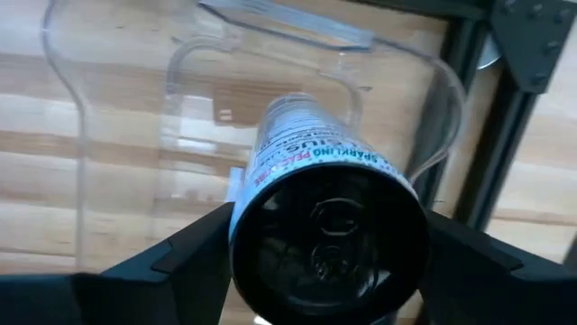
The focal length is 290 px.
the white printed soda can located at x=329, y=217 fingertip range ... 26 millimetres.
